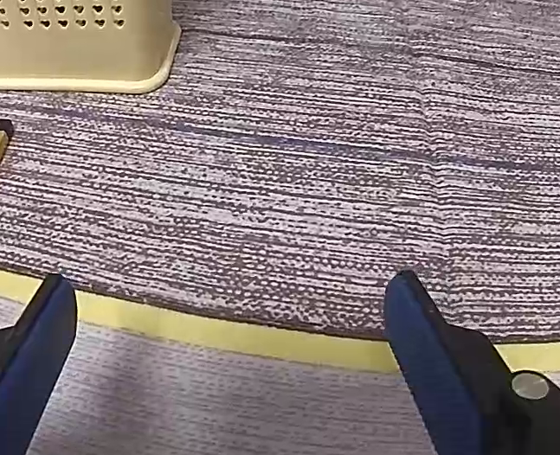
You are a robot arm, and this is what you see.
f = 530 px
what depth is the point at [257, 14] at
[centimeters] Answer in a sentence. Relative to the camera, the point at [257, 14] sits at a depth of 28.3 cm.
From this vantage point, how far off is the point at [480, 159] (centimeters)? Answer in a sentence. The point at [480, 159] sits 21.9 cm from the camera.
Is the point at [470, 282] at less than 30 cm from the camera? yes
So how far is the point at [559, 192] from the point at [470, 282] (centimeters)? Answer in a sentence. A string stretched from the point at [559, 192] to the point at [470, 282] would measure 6.7 cm.
At what distance from the camera does the point at [240, 176] appear (centimeters)? Answer in a sentence. The estimated depth of the point at [240, 176] from the camera is 20.9 cm.
